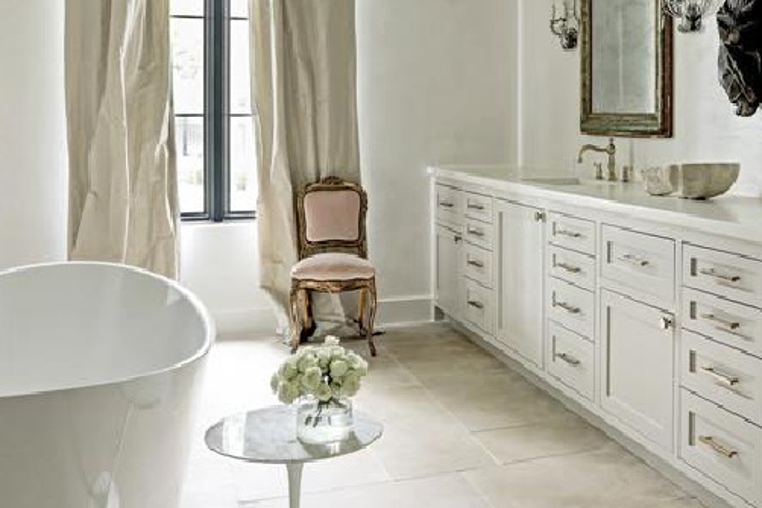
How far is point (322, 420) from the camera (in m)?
1.863
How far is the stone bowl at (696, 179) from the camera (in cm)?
295.7
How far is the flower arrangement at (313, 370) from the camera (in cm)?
184.8
